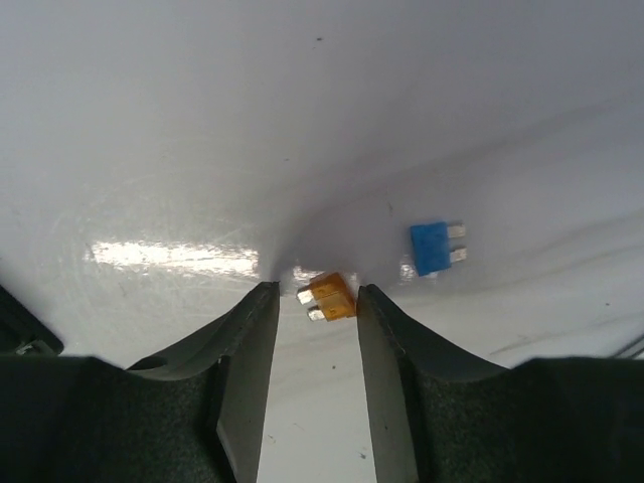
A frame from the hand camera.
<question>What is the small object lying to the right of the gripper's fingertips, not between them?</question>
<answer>A blade fuse</answer>
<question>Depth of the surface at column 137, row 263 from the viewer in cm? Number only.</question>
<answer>14.9</answer>
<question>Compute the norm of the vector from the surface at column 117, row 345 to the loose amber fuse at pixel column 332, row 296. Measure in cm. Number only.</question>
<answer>9.9</answer>
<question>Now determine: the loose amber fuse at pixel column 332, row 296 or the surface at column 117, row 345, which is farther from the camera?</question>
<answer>surface at column 117, row 345</answer>
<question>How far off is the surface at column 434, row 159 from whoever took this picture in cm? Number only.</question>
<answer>12.4</answer>
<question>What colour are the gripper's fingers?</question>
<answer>The gripper's fingers are black.</answer>
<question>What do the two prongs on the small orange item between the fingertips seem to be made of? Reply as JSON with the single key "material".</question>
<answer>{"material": "metal"}</answer>
